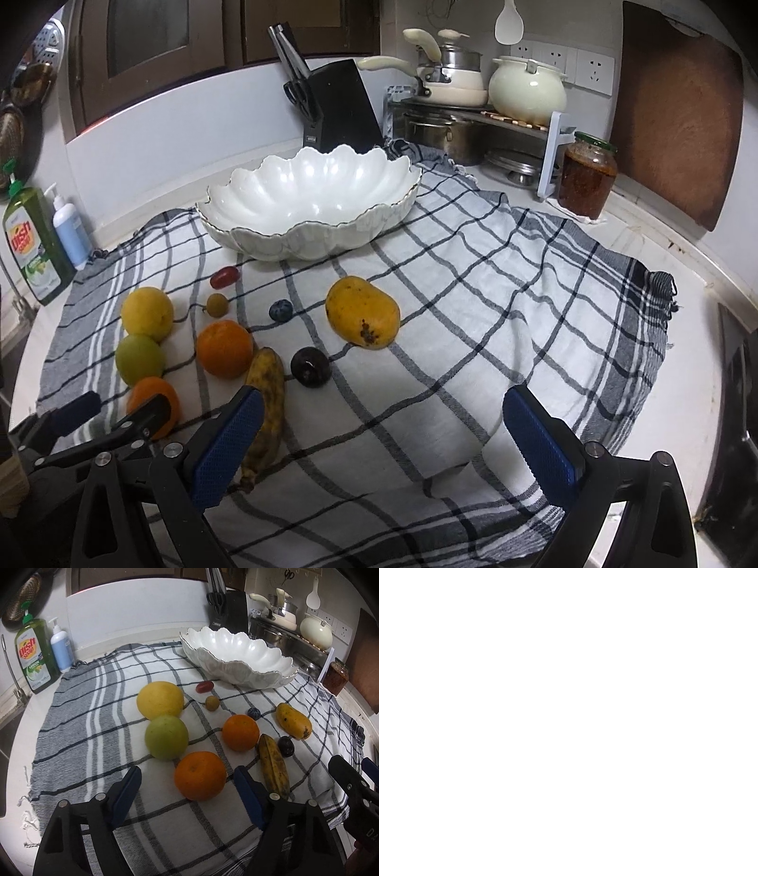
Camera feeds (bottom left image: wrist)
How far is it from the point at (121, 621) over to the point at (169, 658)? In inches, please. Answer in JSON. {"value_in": 9.8}
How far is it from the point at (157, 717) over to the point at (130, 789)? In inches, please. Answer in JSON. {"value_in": 3.3}
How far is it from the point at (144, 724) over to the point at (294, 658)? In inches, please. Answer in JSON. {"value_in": 27.3}
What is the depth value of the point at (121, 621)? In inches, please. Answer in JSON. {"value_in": 13.7}
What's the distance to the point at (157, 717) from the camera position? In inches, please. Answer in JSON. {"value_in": 5.9}
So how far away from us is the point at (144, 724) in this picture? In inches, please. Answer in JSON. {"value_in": 7.7}
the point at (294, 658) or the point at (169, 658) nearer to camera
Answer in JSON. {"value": "point at (169, 658)"}
